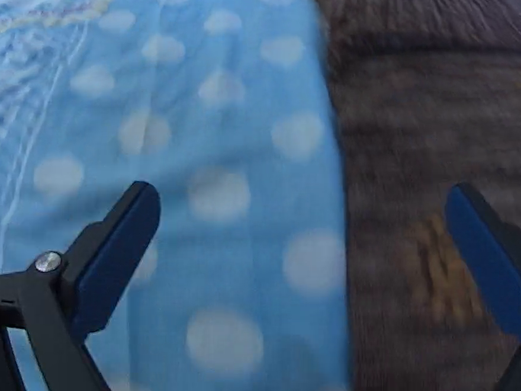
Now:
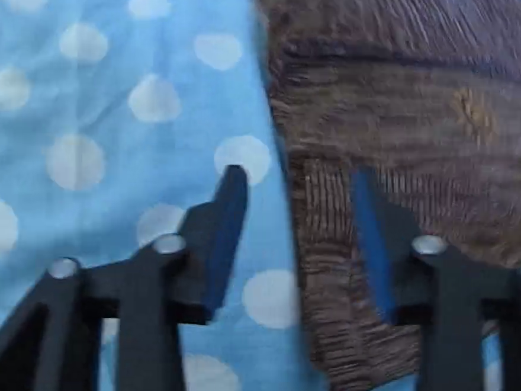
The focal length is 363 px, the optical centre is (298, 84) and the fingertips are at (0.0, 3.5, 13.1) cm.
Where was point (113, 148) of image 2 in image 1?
[181, 123]
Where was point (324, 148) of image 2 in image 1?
[380, 124]
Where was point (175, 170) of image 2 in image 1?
[234, 139]
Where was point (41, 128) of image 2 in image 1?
[118, 109]
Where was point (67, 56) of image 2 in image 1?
[148, 59]
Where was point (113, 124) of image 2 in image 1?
[183, 107]
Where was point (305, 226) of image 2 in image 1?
[356, 189]
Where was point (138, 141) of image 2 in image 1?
[203, 119]
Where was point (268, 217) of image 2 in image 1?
[319, 183]
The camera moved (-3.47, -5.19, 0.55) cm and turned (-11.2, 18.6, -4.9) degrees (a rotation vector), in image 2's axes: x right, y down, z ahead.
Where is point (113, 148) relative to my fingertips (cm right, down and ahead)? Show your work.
Same point in image 1: (181, 123)
Lens distortion: large, but it mostly cancels out here
Corrected for the turn = (181, 123) rotated by (11.2, -18.6, 4.9) degrees = (29, 34)
Parallax in y = 34 - 148 = -114 px
Pixels from centre = 34 - 84 = -50 px
Depth = (focal length × move down - pixels from centre × move ahead) / parallax = (363 × (-5.19) - (-50) × 0.55) / (-114) = (-1883.97 - (-27.5)) / (-114) = -1856.47 / (-114) = 16.3 cm
Right of the camera ≈ -9.3 cm
Down from the camera ≈ 3.2 cm
From the fingertips = (right, down, depth) - fingertips = (-9.3, 3.2, 16.3) - (0.0, 3.5, 13.1) = (-9.3, -0.3, 3.2) cm
Between the fingers? no
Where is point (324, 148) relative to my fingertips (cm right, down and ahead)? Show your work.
Same point in image 1: (380, 124)
Lens distortion: small
Corrected for the turn = (380, 124) rotated by (11.2, -18.6, 4.9) degrees = (260, 54)
Parallax in y = 54 - 148 = -94 px
Pixels from centre = 54 - 84 = -30 px
Depth = (focal length × move down - pixels from centre × move ahead) / parallax = (363 × (-5.19) - (-30) × 0.55) / (-94) = (-1883.97 - (-16.5)) / (-94) = -1867.47 / (-94) = 19.9 cm
Right of the camera = (x - centre x) × depth / focal length = (324 - 298) × 19.9 / 363 = 1.4 cm
Down from the camera = (y - centre y) × depth / focal length = (148 - 84) × 19.9 / 363 = 3.5 cm
From the fingertips = (right, down, depth) - fingertips = (1.4, 3.5, 19.9) - (0.0, 3.5, 13.1) = (1.4, 0.0, 6.8) cm
Between the fingers? no
